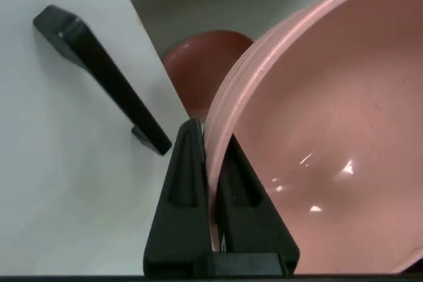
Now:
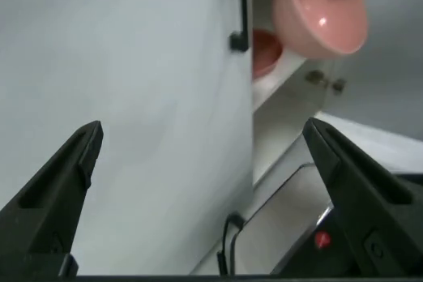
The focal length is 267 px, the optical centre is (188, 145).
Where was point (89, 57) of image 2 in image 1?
out of view
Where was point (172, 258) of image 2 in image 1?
out of view
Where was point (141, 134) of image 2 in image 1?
out of view
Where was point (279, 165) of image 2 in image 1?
hidden
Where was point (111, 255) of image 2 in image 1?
out of view
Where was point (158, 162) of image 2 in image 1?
out of view
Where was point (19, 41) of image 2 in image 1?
out of view
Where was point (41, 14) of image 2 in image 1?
out of view
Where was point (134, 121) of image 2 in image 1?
out of view
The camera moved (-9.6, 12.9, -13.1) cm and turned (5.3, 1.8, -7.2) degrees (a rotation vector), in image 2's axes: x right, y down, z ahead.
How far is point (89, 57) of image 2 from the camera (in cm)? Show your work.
Same point in image 1: out of view, so can't triangulate
Depth by eye ~ 18.5 cm
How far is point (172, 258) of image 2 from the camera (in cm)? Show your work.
Same point in image 1: out of view, so can't triangulate
Depth by eye ~ 47.5 cm
